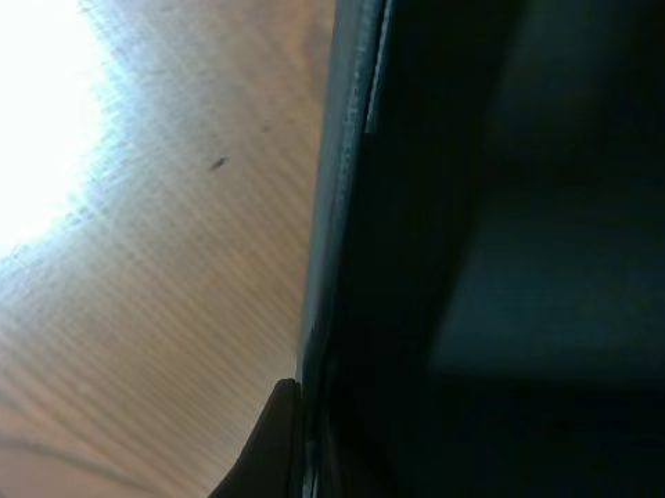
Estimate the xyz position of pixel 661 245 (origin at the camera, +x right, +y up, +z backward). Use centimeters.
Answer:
(11.2, 0.1, -16.0)

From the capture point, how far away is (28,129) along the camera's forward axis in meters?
0.127

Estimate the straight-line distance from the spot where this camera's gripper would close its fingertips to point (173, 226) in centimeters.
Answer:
8.1

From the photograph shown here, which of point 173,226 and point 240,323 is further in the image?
point 240,323

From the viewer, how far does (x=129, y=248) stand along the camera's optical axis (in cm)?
15.0

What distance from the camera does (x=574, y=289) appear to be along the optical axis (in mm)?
166

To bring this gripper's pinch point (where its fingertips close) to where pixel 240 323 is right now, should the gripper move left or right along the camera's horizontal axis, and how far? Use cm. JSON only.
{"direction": "left", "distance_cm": 2.9}

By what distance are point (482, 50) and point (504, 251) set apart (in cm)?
6.7

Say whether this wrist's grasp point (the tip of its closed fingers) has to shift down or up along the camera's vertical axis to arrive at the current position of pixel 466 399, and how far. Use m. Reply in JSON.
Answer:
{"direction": "down", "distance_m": 0.025}

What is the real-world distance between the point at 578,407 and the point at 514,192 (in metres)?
0.098

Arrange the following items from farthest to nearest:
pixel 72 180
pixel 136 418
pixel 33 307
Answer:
pixel 136 418 > pixel 33 307 > pixel 72 180

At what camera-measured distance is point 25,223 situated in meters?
0.142

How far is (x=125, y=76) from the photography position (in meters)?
0.122

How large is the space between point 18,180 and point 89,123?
32 mm

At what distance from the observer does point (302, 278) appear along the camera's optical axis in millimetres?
160

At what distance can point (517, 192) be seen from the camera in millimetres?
150

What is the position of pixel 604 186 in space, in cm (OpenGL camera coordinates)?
(8.7, 2.0, -14.9)

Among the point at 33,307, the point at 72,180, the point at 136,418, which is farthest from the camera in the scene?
the point at 136,418

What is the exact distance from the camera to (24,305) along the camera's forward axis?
0.159 metres

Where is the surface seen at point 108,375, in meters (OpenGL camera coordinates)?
(-0.092, -0.052, -0.179)

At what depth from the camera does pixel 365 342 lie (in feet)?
0.566

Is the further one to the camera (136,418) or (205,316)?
(136,418)

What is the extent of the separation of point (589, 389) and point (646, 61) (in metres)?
0.122

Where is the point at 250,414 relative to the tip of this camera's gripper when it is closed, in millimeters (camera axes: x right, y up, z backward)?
(-30, -38, -101)

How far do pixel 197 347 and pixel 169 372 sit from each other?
19mm

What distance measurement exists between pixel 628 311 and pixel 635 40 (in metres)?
0.095
